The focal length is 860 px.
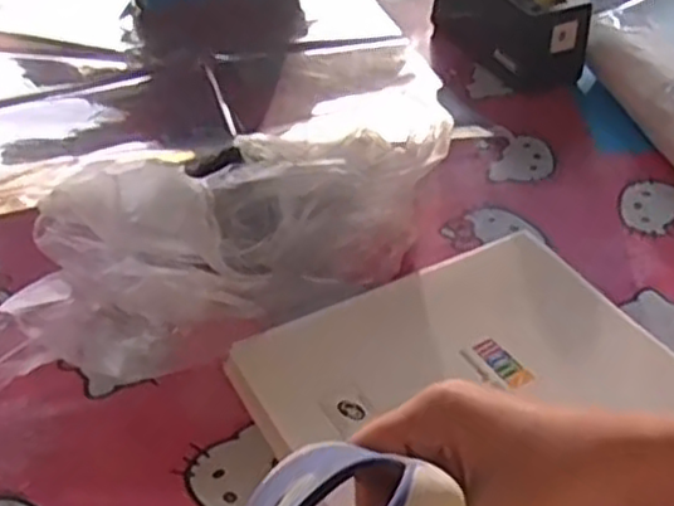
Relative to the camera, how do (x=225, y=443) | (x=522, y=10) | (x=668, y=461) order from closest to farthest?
1. (x=668, y=461)
2. (x=225, y=443)
3. (x=522, y=10)

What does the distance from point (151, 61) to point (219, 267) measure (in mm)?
482

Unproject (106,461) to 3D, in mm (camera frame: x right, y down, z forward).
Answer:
(-148, 133, 559)

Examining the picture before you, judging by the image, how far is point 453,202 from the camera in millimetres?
764

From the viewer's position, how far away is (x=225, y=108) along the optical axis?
36.16 inches

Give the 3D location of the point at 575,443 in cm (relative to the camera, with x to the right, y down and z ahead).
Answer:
(9.0, 7.2, 32.2)

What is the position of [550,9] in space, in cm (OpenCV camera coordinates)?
(22.1, -25.2, 88.8)

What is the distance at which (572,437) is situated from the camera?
32.4 centimetres

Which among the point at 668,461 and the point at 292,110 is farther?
the point at 292,110

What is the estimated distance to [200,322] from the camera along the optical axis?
594 mm

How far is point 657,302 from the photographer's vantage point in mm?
657

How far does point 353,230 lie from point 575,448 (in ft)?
1.308

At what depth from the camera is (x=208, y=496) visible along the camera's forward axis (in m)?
0.536

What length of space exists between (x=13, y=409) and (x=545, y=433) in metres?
0.404

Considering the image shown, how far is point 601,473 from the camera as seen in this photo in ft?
1.041

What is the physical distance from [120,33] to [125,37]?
0.43 inches

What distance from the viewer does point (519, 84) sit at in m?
0.913

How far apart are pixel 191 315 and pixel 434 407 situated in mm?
296

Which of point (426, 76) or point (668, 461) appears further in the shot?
point (426, 76)

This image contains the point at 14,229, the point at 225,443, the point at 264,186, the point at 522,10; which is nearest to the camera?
the point at 225,443

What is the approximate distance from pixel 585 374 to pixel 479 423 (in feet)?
0.836

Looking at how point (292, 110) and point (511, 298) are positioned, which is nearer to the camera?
point (511, 298)

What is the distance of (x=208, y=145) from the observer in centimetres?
85.2
